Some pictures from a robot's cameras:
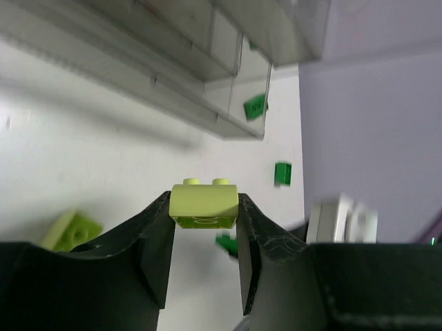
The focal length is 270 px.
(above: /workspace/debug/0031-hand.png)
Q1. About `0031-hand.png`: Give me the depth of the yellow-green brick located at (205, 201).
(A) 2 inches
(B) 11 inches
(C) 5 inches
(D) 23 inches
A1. (C)

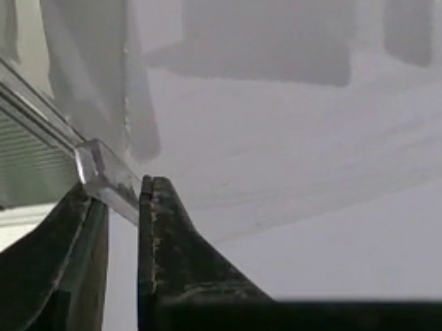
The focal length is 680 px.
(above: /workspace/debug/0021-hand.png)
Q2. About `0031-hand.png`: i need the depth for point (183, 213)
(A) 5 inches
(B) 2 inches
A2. (A)

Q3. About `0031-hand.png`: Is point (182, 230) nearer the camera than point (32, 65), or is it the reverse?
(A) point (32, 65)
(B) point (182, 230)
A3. (A)

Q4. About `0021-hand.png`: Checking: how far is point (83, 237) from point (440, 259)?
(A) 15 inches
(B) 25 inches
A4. (B)

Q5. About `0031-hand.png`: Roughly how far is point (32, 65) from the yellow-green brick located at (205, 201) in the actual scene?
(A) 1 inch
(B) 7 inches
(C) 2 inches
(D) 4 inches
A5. (B)

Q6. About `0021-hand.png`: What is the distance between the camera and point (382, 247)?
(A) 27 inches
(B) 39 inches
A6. (A)

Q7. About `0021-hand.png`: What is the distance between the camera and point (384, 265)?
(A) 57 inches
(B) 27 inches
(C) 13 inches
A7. (B)

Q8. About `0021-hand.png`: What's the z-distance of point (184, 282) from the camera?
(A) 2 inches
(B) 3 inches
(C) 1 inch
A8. (B)

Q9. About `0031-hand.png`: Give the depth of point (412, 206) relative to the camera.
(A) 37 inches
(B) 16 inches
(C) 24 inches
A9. (C)

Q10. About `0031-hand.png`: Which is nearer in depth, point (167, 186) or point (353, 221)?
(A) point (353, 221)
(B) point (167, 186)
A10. (A)

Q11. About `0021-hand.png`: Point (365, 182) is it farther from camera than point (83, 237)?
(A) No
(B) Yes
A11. (B)

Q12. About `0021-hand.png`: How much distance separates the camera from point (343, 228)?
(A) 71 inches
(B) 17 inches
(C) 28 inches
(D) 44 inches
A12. (C)

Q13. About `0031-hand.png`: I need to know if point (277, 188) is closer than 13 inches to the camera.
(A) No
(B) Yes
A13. (A)

